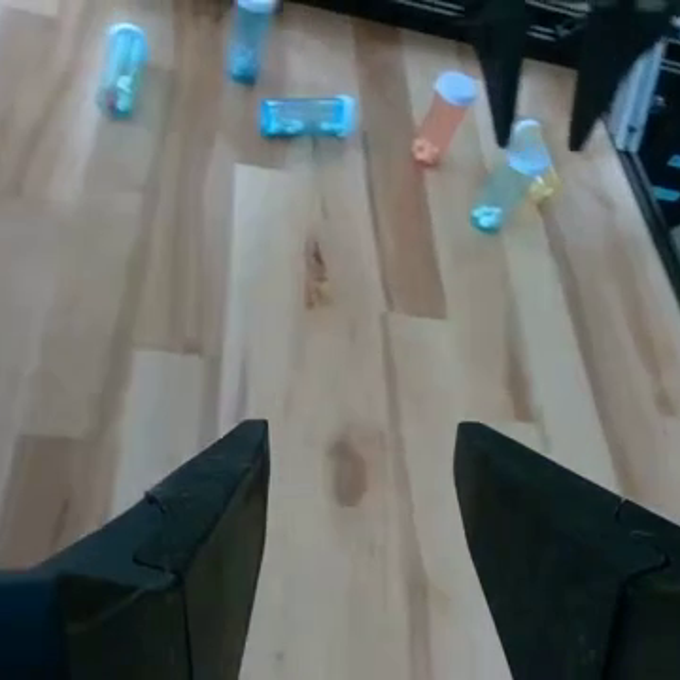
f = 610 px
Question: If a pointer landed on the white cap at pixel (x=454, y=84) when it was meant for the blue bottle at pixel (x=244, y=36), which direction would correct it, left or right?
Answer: left

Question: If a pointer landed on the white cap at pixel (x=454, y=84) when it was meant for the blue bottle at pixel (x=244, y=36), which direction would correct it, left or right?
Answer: left

